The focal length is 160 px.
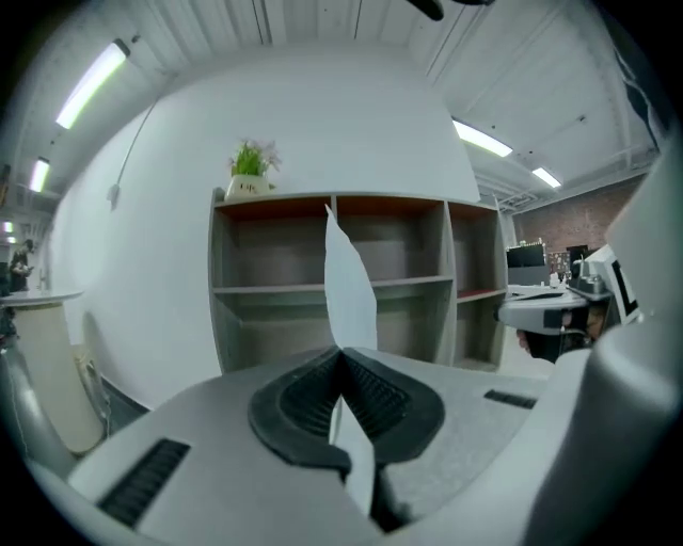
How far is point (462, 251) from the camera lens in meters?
0.528

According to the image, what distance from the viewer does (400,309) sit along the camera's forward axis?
0.493 meters

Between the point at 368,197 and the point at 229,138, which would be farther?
the point at 229,138

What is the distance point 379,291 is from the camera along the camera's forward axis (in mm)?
484

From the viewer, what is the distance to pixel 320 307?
1.547 feet

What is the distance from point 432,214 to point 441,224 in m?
0.049

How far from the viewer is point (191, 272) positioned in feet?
1.472

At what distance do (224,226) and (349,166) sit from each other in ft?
1.447

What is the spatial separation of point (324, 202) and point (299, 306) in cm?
30.2

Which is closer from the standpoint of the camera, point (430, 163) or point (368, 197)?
point (368, 197)

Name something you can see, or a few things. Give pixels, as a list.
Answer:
- sheet (347,283)

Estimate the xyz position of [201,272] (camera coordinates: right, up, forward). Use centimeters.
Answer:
(-48.5, -0.2, 45.3)

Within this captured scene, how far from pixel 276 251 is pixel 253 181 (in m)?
0.206

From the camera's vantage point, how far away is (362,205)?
0.418 metres

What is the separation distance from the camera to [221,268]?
14.36 inches

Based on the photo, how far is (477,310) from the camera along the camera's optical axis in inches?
20.36

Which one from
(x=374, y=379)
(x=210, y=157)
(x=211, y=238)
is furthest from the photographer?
(x=210, y=157)

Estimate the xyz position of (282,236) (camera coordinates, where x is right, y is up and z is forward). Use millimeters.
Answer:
(-180, 109, 467)
